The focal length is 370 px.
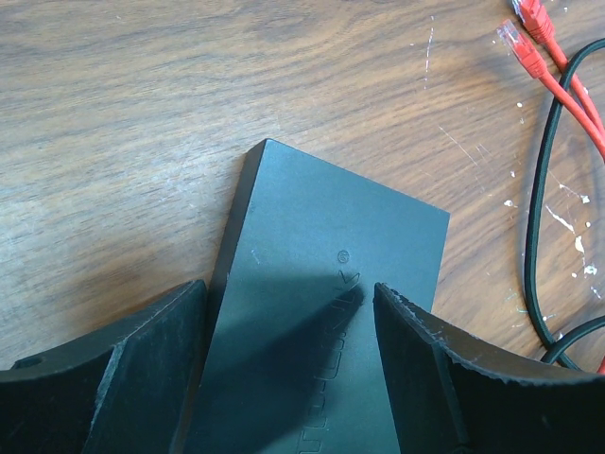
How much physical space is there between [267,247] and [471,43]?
0.623 ft

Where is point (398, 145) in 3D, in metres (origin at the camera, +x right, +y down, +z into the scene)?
(0.048, -0.046, 0.199)

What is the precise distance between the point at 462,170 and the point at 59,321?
213 millimetres

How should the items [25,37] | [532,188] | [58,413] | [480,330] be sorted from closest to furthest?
[58,413] < [25,37] < [480,330] < [532,188]

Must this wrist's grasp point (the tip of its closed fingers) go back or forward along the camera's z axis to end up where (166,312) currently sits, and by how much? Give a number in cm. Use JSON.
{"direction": "back", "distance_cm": 3.9}

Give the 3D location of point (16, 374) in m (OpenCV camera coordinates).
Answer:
(-0.050, 0.025, 0.063)

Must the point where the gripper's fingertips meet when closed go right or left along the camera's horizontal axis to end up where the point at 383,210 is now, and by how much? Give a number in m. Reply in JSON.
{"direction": "right", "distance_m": 0.041}

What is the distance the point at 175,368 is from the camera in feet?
0.382

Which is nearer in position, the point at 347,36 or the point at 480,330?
the point at 347,36

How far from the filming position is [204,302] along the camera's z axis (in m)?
0.149

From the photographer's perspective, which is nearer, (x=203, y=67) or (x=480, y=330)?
(x=203, y=67)

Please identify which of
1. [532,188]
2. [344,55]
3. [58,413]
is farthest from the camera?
[532,188]

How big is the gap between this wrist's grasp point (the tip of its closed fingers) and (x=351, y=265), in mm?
28

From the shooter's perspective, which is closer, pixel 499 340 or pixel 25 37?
pixel 25 37

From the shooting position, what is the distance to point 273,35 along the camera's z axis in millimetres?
169

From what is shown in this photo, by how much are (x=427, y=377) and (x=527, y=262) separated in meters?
0.186

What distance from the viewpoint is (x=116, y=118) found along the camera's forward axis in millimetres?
140

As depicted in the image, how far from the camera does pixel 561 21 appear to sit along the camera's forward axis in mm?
268

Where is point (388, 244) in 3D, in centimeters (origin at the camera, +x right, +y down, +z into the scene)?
(3.5, 0.6, 16.1)

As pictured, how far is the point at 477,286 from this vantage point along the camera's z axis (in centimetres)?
22.3

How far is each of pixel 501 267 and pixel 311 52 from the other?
17.3cm

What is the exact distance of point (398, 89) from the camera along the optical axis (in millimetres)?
200

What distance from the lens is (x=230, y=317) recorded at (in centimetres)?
13.1

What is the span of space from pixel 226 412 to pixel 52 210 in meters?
0.095

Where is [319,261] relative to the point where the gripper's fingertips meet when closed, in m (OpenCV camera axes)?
(0.012, -0.012, -0.001)

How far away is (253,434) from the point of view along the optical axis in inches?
5.24

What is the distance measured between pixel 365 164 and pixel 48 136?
0.135m
